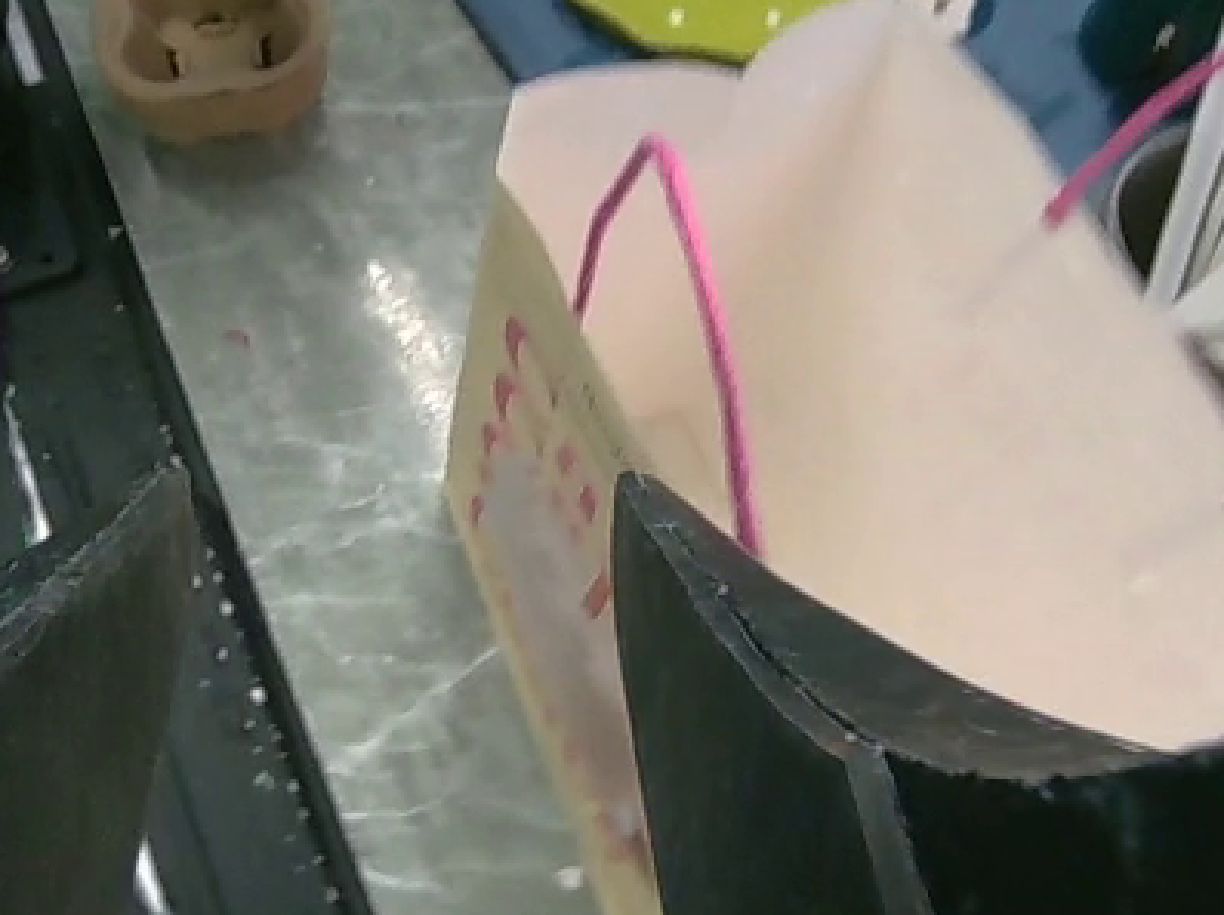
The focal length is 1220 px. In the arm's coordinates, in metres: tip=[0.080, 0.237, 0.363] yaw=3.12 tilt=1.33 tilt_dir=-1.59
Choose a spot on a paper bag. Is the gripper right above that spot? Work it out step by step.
Paper bag: at (880, 423)
Where the gripper would land: (409, 809)
Offset right in the image ≈ 0.144 m
Offset up in the image ≈ 0.099 m
Image right, in the arm's axes = (cos(yaw), sin(yaw)) = (cos(3.12), sin(3.12)) = (-1.000, 0.022)
Image up, in the arm's axes = (-sin(yaw), cos(yaw)) = (-0.022, -1.000)
Move = offset right × image right + offset up × image up = 0.144 × (-1.000, 0.022) + 0.099 × (-0.022, -1.000) = (-0.146, -0.096) m
Target = tip + move = (0.080, 0.237) + (-0.146, -0.096) = (-0.066, 0.141) m
Length of the move = √((-0.146)² + (-0.096)²) = 0.175 m
Lined up (within 0.02 m)? 0.175 ≥ 0.02, so no
